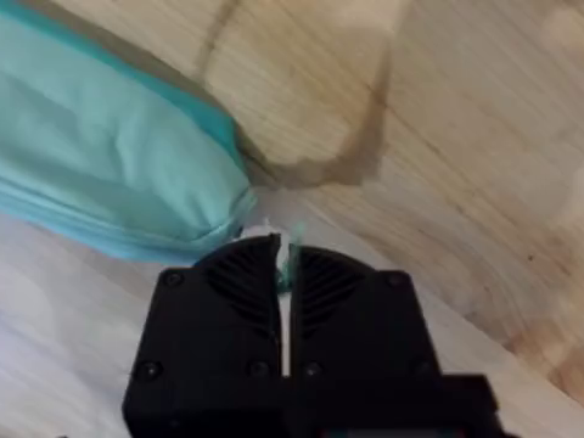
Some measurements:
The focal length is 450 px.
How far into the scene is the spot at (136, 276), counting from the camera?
~11.4 inches.
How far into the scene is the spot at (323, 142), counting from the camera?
~8.7 inches.
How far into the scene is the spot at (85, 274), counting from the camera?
~11.7 inches.
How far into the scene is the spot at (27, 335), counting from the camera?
~13.3 inches.
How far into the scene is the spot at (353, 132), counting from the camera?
~8.5 inches.
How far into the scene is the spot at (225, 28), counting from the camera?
~8.0 inches.
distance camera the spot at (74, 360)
~13.5 inches.
